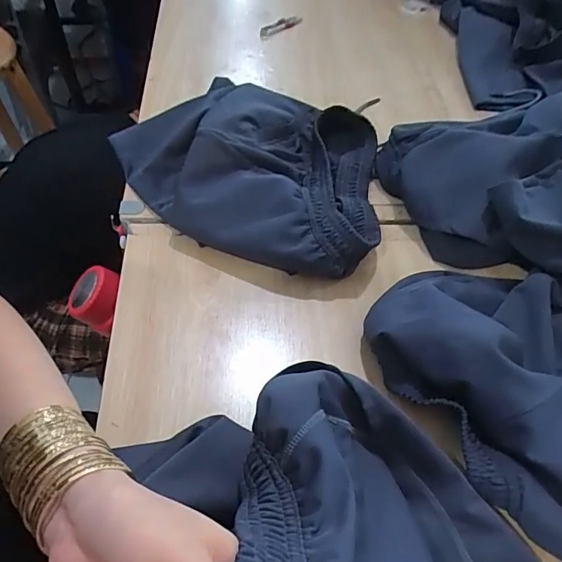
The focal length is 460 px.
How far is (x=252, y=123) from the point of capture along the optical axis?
1.931 ft

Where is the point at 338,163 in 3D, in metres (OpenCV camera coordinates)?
(0.074, -0.153, 0.616)

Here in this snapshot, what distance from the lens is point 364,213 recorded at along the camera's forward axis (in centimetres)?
54.4

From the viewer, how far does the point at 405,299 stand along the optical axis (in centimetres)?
45.1

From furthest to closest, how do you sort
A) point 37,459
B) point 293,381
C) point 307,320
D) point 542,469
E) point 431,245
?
point 431,245 → point 307,320 → point 542,469 → point 293,381 → point 37,459

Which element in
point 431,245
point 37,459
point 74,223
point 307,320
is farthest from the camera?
point 74,223

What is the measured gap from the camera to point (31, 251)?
1.125 metres

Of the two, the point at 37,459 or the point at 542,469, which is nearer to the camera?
the point at 37,459

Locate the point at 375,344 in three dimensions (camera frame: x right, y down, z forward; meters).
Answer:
(0.086, 0.058, 0.419)

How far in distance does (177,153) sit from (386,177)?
0.262 meters

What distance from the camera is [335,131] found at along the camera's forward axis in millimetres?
637

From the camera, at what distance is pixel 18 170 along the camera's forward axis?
105.1 cm

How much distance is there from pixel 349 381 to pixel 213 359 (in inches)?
5.87

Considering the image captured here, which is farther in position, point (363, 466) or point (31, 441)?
point (363, 466)

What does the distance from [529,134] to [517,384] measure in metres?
0.344

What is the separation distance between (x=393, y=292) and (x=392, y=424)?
0.536 feet

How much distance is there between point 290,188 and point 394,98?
1.107ft

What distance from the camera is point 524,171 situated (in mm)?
546

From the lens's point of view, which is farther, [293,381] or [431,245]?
[431,245]

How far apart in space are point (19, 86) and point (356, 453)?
3.909 feet

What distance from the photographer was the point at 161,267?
19.57 inches

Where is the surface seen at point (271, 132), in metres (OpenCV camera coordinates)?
(-0.012, -0.191, 0.609)

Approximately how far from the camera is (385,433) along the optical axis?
0.347 metres
